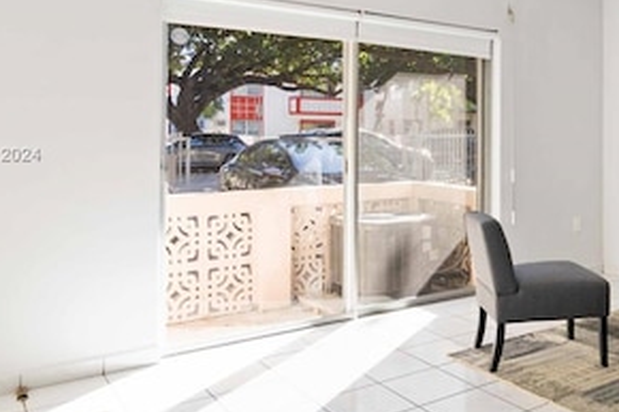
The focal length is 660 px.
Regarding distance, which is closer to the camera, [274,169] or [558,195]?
[274,169]

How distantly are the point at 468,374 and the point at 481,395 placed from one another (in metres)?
0.30

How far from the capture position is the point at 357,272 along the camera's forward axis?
4.79 meters

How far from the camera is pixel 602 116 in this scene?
5.71 metres

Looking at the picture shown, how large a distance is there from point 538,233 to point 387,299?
153cm

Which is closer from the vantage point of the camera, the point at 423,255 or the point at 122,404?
the point at 122,404

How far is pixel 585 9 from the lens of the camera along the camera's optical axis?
5.54 meters

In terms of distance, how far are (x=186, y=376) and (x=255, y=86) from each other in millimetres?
1772

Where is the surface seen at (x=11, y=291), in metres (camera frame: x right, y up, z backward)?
(-1.45, -0.41, -3.77)

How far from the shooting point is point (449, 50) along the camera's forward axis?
5.00 meters

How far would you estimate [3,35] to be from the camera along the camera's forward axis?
364cm

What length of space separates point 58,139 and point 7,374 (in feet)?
3.98

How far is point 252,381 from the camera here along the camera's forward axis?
3.73 m

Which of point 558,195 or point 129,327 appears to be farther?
point 558,195

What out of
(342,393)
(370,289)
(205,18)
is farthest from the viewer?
(370,289)

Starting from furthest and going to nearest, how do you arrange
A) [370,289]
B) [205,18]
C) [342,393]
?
[370,289]
[205,18]
[342,393]

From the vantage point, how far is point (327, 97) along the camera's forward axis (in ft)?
15.0

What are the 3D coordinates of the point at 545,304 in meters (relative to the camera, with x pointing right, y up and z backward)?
(1.30, -0.55, -3.47)

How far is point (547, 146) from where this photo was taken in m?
5.41

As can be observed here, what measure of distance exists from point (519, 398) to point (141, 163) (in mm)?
2443

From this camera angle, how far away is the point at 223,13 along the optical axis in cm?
418

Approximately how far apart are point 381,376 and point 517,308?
2.73 feet

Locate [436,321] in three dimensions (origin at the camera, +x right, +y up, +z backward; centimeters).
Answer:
(92, -81, -464)
